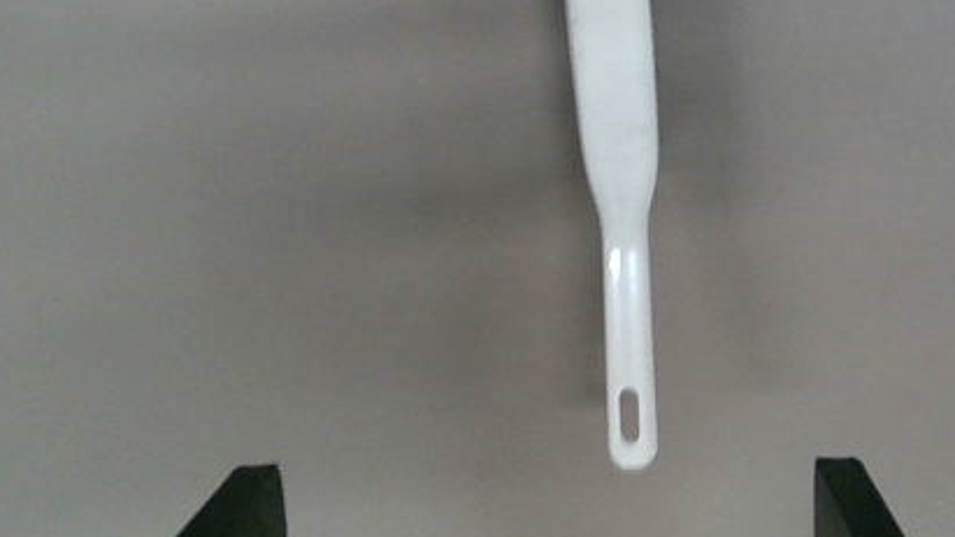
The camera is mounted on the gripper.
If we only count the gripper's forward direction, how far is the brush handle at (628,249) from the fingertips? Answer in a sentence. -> Ignoring sideways offset, the brush handle at (628,249) is ahead of the fingertips along the tool axis by 31 cm.
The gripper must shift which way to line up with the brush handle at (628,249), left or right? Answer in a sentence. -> Compared with the jaws, the brush handle at (628,249) is off to the right.
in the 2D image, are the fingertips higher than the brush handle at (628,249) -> No.
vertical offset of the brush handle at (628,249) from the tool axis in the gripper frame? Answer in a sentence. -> The TCP, moving up or down in the gripper's own frame to center on the brush handle at (628,249), needs to go 3 cm down.
